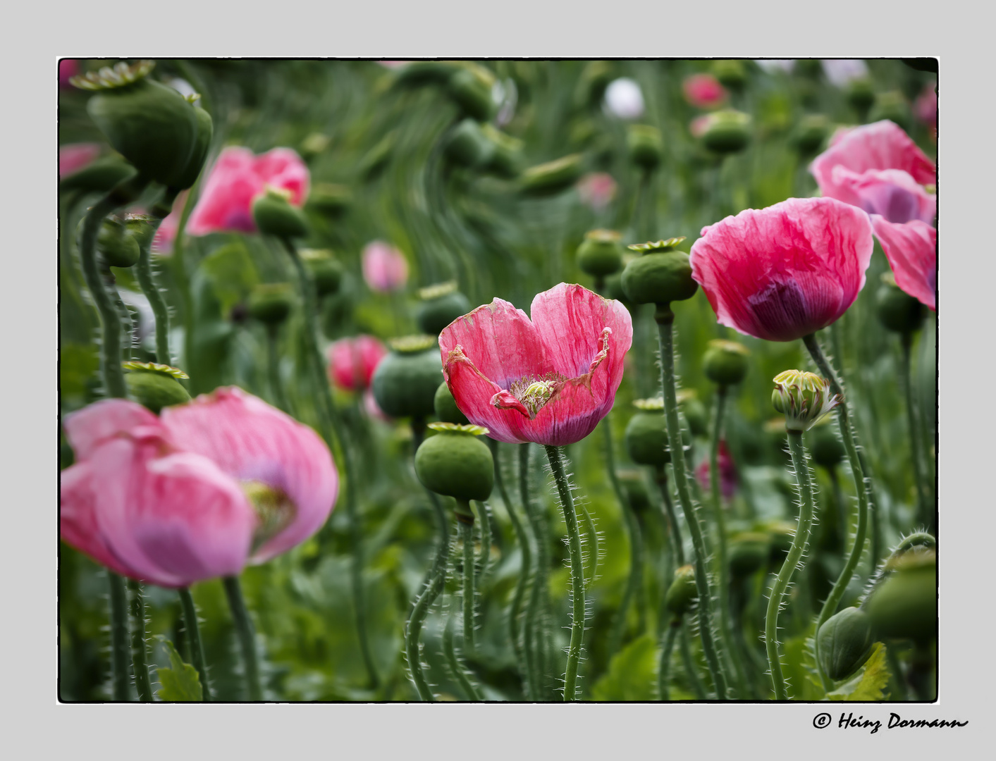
Query: The unripe poppy capsule seen at (456, 462) less wide than 70 millimetres? (Y/N)
Result: Y
Query: Length of the straight line joining the curved stem seen at (345, 453) and the unripe poppy capsule seen at (456, 462)? Reply in plain English.
Result: It comes to 201 millimetres.
